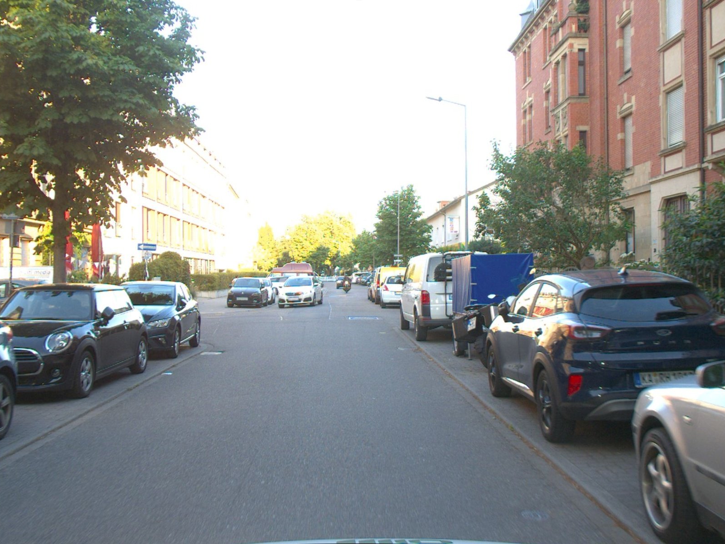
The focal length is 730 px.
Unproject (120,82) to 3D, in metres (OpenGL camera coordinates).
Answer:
(-4.28, 3.18, -12.87)

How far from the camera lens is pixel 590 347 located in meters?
6.34

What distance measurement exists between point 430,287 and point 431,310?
1.66 feet

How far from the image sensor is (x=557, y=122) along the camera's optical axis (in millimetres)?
34909

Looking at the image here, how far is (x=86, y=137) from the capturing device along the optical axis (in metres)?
14.9

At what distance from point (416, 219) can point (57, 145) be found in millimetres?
55303

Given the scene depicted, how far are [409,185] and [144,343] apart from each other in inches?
2300

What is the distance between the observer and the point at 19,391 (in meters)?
7.37

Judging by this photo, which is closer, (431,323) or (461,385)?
(461,385)

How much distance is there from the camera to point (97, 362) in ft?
32.5

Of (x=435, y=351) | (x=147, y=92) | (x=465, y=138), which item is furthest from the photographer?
(x=465, y=138)

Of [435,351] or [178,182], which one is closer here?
[435,351]

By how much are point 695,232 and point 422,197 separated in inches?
2288

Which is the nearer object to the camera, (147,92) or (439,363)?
(439,363)

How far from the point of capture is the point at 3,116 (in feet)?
42.2

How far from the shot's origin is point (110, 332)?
10426 mm

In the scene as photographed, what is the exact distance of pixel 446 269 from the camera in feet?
54.7

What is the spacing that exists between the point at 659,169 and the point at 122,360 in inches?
856

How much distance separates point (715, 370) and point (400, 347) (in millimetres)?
12526

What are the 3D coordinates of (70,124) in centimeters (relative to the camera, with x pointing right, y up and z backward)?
(-578, 278, -1443)

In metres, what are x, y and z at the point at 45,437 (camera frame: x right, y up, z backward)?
(-3.17, -1.58, -7.29)

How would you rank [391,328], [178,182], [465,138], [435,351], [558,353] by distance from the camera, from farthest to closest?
1. [178,182]
2. [465,138]
3. [391,328]
4. [435,351]
5. [558,353]

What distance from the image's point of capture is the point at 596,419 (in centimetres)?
632
